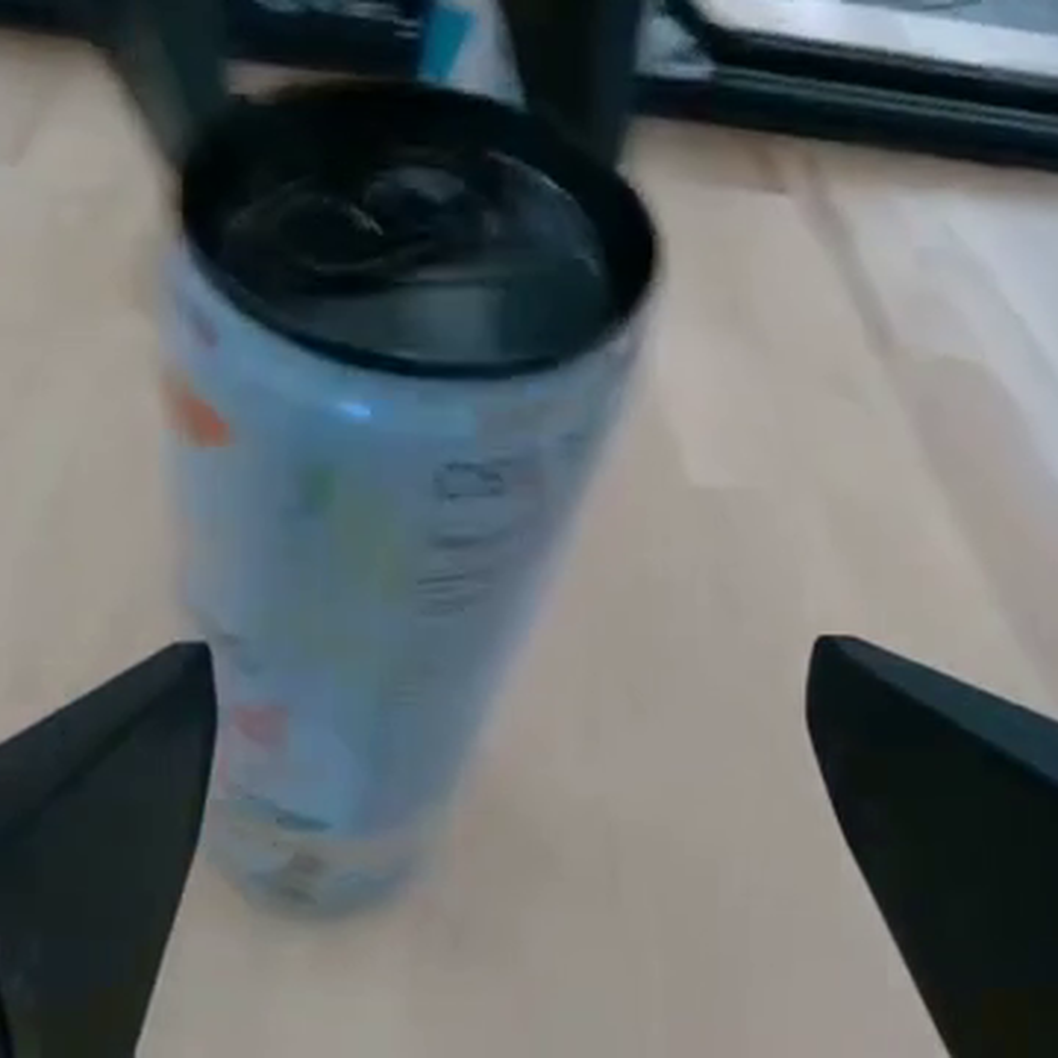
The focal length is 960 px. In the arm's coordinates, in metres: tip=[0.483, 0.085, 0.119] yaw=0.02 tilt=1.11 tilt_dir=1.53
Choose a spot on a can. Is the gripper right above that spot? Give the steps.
Can: pixel (389, 501)
Where the gripper would land: (393, 1003)
Gap right in the image: about -0.015 m
Gap up in the image: about 0.019 m
Image right, in the arm's axes = (cos(yaw), sin(yaw)) = (cos(0.02), sin(0.02)) = (1.000, 0.020)
Image up, in the arm's axes = (-sin(yaw), cos(yaw)) = (-0.020, 1.000)
Move = gap right * image right + gap up * image up = -0.015 * (1.000, 0.020) + 0.019 * (-0.020, 1.000) = (-0.015, 0.019) m
New position = tip + move = (0.483, 0.085) + (-0.015, 0.019) = (0.468, 0.104) m
Length of the move = sqrt((-0.015)^2 + 0.019^2) = 0.024 m
Lined up (within 0.02 m)? 0.024 >= 0.02, so no
